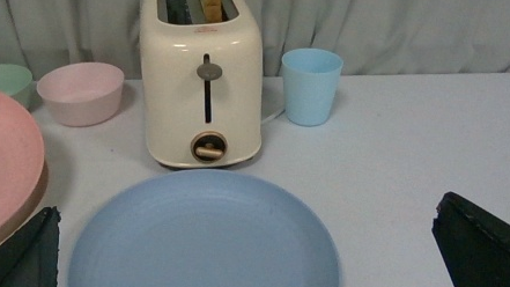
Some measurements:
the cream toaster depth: 44.2 cm.
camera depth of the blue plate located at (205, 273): 39.3 cm.
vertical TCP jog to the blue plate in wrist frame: Down by 25.1 cm.
